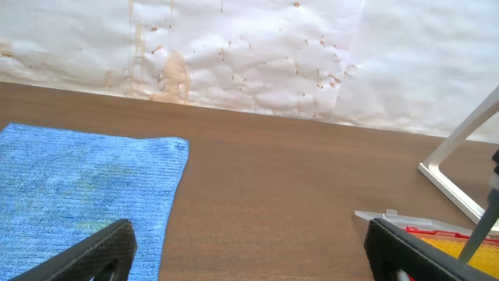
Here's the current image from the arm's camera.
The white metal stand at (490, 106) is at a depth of 38.3 centimeters.
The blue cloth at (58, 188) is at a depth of 31.4 centimeters.
